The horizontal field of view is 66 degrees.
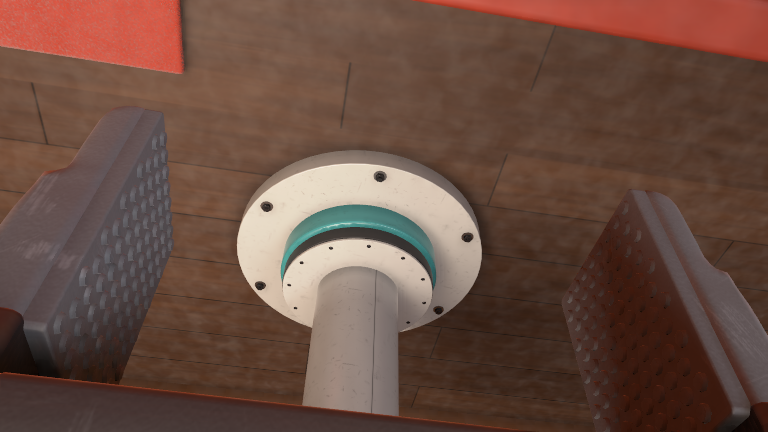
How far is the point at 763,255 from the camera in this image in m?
1.346

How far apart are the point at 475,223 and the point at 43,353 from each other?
1191mm

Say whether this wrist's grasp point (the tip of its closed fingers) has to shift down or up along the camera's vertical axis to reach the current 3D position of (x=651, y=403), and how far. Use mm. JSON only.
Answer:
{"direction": "down", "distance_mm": 33}

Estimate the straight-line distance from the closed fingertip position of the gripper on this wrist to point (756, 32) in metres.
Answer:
0.181

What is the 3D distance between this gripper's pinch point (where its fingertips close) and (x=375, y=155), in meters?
1.033

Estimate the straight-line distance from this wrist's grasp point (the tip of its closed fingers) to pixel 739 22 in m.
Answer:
0.175

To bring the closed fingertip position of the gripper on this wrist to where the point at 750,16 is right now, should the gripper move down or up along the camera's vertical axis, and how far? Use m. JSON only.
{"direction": "up", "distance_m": 0.074}

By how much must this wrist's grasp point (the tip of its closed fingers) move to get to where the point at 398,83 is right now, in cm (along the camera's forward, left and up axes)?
(93.7, -2.5, 24.0)

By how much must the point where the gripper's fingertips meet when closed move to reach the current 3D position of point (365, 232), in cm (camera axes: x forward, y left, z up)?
(102.0, 3.7, -3.2)

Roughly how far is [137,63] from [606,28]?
97.7cm

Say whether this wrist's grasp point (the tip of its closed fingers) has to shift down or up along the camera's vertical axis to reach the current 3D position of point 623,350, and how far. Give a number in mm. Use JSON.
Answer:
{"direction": "down", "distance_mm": 26}

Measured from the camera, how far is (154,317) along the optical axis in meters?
1.524

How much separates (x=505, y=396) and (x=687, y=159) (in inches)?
35.43

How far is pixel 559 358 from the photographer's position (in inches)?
63.75

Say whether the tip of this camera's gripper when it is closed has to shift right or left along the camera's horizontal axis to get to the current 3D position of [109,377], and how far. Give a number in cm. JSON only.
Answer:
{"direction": "left", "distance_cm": 4.9}

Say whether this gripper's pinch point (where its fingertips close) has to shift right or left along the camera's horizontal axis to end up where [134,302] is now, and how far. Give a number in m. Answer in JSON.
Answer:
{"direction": "left", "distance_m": 0.049}

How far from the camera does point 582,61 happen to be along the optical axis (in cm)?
103.5

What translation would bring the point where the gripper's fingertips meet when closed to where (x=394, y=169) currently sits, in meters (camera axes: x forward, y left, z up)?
(1.009, -0.019, 0.090)

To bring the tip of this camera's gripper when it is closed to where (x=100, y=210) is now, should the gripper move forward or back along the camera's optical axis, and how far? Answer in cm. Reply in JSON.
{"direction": "back", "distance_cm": 4.0}

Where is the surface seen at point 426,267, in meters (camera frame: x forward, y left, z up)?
(1.199, -0.086, -0.104)
